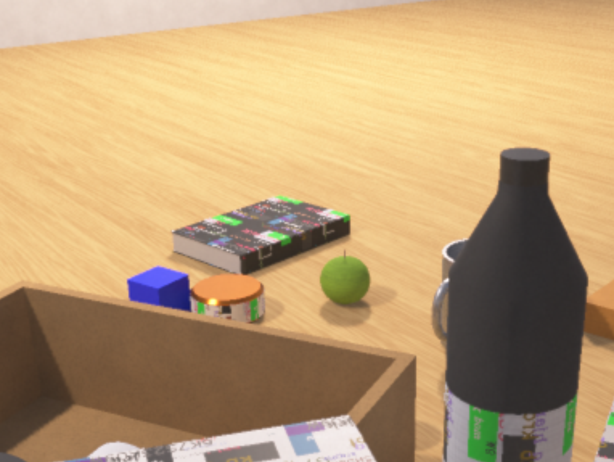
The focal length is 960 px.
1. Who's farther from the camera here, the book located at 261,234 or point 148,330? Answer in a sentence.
It's the book located at 261,234.
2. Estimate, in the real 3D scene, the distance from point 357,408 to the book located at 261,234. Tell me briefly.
Roughly 63.9 cm.
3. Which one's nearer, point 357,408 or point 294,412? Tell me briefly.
Point 357,408, it seems.
